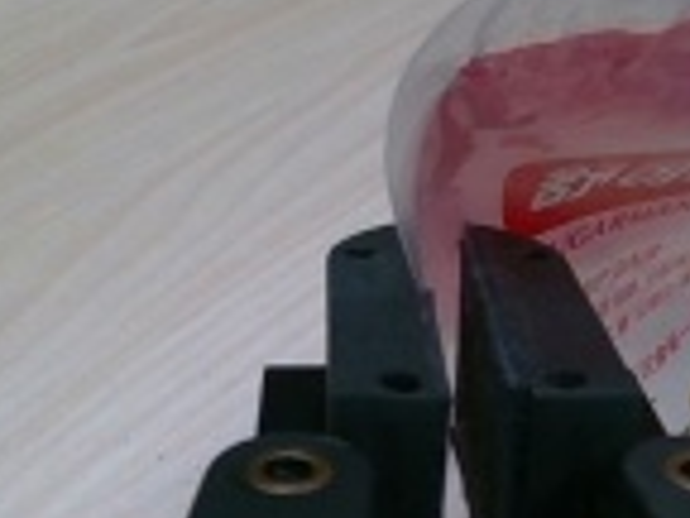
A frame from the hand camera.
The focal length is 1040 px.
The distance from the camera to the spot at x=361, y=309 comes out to 98mm.
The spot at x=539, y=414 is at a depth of 79mm.
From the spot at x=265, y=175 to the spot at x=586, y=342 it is 263mm.
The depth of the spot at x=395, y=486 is 82mm.
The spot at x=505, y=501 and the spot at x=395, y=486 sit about 9mm from each other.
